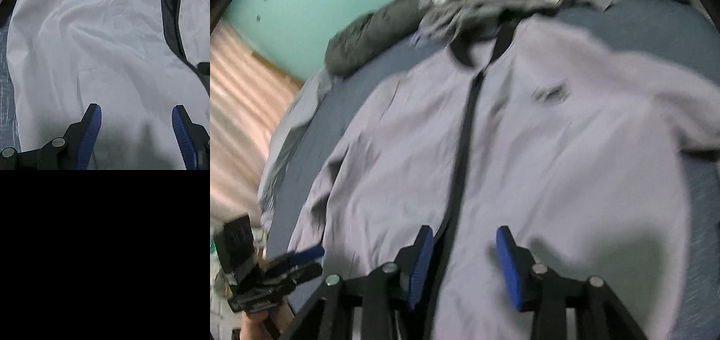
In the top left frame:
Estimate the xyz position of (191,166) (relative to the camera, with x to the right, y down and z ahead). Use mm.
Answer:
(37, 39, 69)

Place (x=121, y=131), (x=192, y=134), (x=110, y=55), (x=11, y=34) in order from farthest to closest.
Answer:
(x=110, y=55)
(x=121, y=131)
(x=11, y=34)
(x=192, y=134)

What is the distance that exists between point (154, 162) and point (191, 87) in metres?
0.110

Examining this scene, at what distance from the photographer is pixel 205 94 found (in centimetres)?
21.6

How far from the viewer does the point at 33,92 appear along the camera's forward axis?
0.156m

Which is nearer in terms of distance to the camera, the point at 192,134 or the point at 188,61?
the point at 192,134

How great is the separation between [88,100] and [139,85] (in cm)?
6.3

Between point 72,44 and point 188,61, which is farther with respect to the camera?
point 188,61

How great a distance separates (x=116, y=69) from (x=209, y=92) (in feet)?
0.442

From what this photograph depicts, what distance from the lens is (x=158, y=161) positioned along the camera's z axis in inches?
6.90

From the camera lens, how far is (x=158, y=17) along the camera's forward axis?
25.6cm

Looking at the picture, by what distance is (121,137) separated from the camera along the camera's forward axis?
180 mm

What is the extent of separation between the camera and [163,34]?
246 millimetres

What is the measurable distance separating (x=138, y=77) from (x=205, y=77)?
0.109 meters

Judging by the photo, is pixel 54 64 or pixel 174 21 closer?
pixel 54 64

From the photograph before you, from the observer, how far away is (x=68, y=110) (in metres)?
0.168

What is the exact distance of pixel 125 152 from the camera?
0.581 ft

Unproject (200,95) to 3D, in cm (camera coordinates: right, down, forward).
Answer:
(12.5, 1.8, 21.3)

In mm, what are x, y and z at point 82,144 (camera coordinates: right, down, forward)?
(-12, 29, 83)

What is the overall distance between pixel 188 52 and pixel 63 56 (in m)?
0.180

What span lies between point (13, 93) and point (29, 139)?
0.209ft

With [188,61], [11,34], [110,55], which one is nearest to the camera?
[11,34]

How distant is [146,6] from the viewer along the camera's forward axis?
254 millimetres
